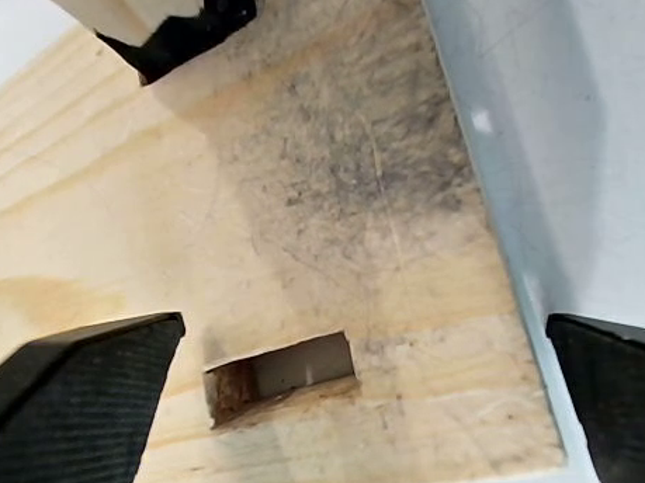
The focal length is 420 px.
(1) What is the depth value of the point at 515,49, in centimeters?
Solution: I'd estimate 11 centimetres.
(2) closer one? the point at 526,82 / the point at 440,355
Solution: The point at 440,355 is in front.
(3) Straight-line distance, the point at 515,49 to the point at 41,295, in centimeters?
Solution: approx 15 centimetres
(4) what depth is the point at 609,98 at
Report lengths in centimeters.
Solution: Close to 10 centimetres.
